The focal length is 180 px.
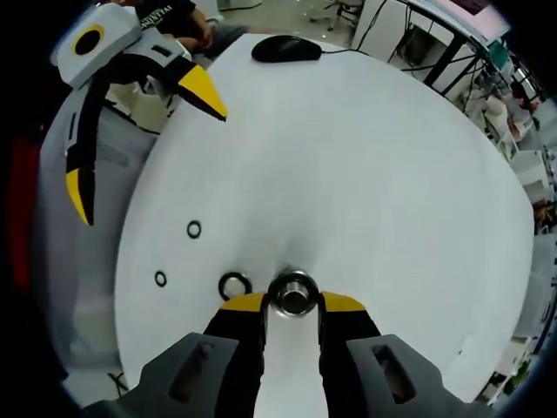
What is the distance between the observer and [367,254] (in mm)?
173

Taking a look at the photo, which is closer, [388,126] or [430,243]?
[430,243]

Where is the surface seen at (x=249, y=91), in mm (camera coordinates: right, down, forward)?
(-47, -162, 206)

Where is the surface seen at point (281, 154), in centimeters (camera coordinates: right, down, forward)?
(-0.3, -6.2, 19.0)

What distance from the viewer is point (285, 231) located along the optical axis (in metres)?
0.177

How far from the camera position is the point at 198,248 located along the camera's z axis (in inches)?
6.90

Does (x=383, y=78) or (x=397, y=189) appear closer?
(x=397, y=189)

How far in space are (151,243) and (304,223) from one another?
17.8 cm

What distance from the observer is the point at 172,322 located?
0.161m

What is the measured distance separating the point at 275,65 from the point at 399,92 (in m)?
0.201

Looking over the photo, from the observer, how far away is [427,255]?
0.561ft

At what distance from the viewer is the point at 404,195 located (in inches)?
7.18

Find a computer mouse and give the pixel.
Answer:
(285, 49)

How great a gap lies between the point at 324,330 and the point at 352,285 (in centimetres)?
11.1

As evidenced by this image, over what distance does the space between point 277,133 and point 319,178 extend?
70 millimetres

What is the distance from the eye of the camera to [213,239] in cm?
17.7

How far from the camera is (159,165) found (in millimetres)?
192
